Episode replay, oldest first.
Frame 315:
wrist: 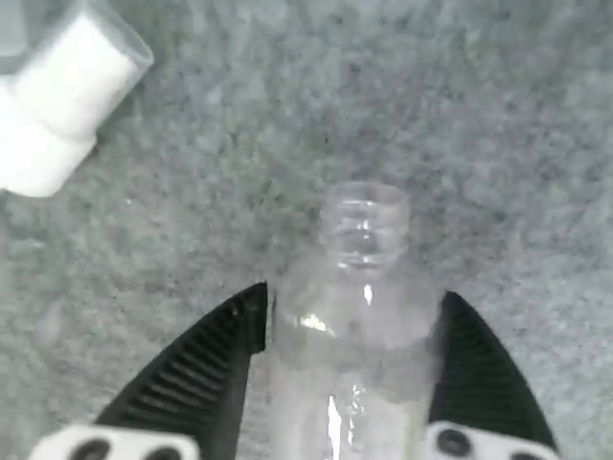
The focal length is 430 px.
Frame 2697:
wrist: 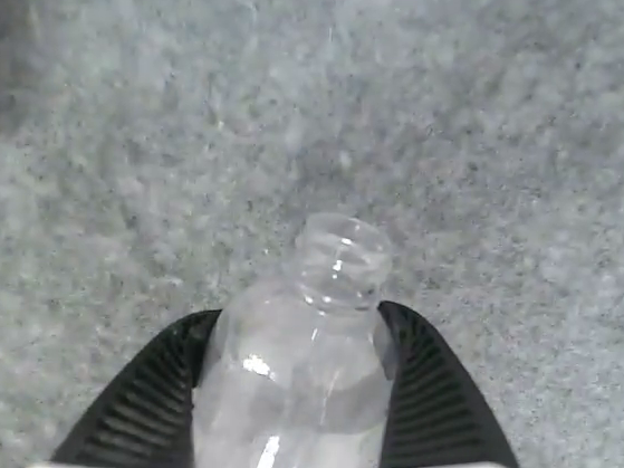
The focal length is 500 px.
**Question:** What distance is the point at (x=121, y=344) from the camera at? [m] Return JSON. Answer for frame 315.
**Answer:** {"estimate_m": 0.133}

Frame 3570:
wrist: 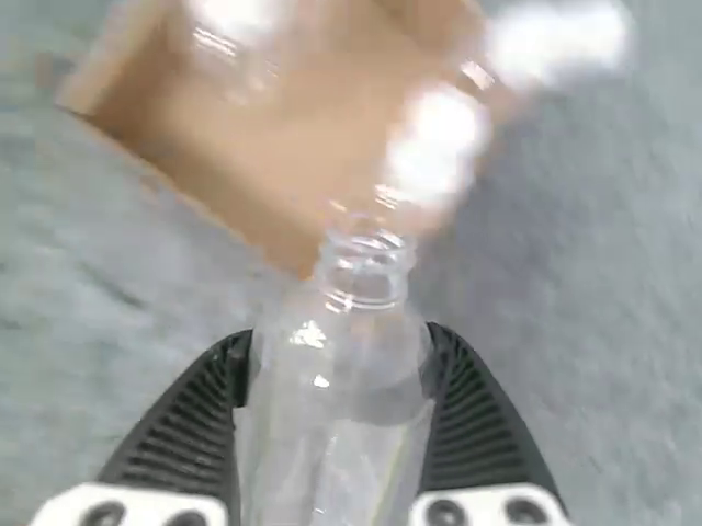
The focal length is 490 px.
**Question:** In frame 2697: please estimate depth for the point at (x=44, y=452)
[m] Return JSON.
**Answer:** {"estimate_m": 0.174}

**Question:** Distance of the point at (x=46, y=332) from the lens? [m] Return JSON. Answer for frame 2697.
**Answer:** {"estimate_m": 0.161}

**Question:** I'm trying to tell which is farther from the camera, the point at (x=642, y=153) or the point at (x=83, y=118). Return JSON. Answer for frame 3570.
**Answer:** {"estimate": "point at (x=642, y=153)"}

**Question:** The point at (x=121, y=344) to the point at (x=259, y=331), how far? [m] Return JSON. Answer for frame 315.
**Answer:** {"estimate_m": 0.050}

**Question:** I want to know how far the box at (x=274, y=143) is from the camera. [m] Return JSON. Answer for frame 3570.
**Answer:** {"estimate_m": 0.319}

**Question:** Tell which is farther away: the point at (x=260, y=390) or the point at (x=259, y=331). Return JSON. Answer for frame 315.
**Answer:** {"estimate": "point at (x=260, y=390)"}

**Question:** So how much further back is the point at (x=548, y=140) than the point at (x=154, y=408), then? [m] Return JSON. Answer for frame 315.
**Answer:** {"estimate_m": 0.026}

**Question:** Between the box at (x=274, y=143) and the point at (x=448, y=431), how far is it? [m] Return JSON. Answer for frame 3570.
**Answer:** {"estimate_m": 0.257}

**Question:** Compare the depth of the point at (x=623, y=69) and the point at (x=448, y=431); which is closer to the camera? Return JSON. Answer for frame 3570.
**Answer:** {"estimate": "point at (x=448, y=431)"}

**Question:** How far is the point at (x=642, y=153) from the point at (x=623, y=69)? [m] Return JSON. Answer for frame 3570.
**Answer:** {"estimate_m": 0.068}

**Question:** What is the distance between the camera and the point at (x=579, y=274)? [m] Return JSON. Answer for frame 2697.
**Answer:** {"estimate_m": 0.171}

